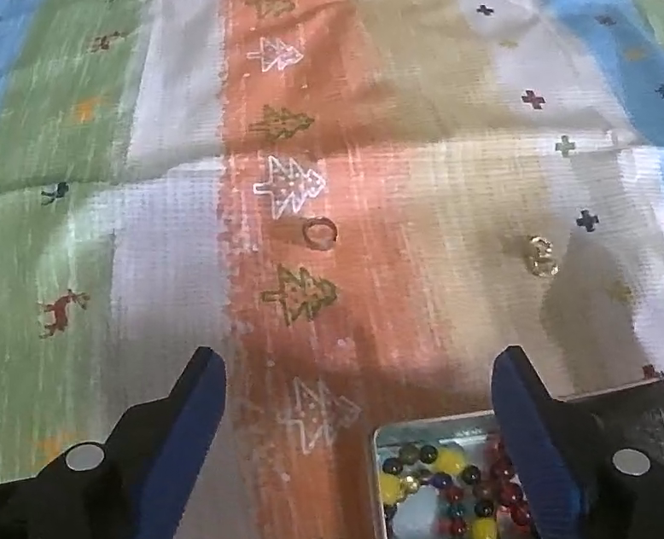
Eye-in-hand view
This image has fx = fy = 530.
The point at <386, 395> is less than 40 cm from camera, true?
yes
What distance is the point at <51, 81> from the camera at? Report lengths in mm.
354 mm
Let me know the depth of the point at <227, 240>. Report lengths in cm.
29.9 cm
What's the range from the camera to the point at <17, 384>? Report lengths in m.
0.250 m
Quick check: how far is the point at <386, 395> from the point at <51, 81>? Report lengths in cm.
34.0 cm
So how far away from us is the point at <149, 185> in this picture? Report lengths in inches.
11.9 in
